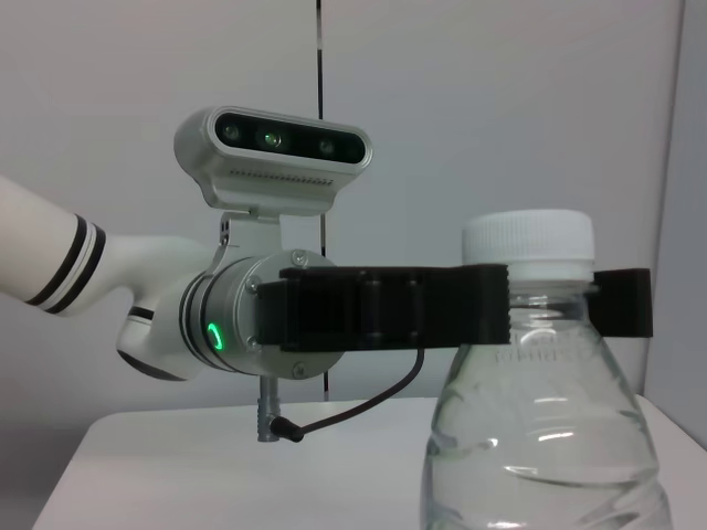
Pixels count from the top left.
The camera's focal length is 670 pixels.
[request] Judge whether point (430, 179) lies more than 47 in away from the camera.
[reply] nope
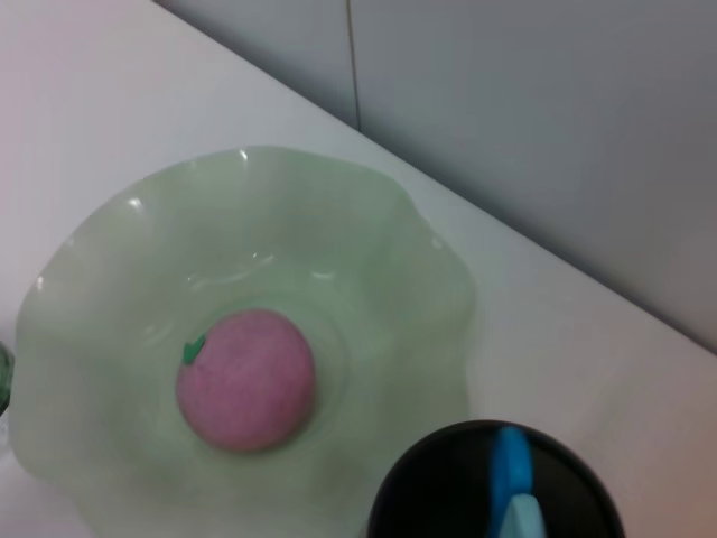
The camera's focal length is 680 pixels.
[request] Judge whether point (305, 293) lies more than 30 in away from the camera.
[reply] nope
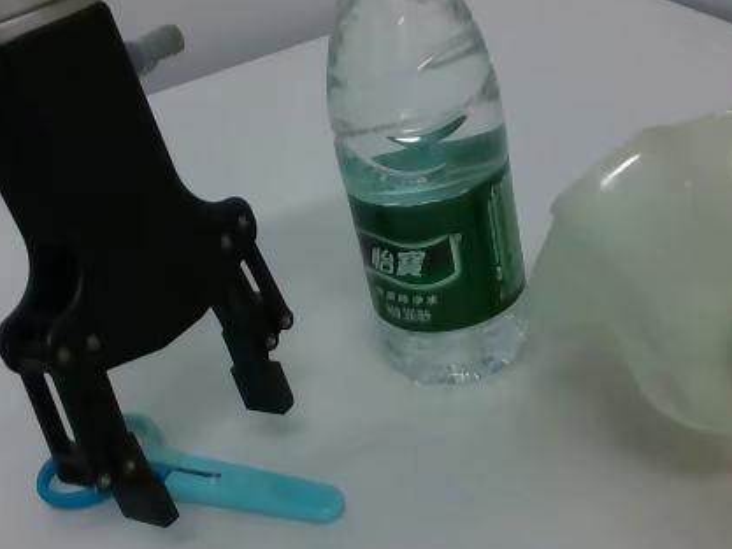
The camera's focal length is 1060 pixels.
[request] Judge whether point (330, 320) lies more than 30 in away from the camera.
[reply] nope
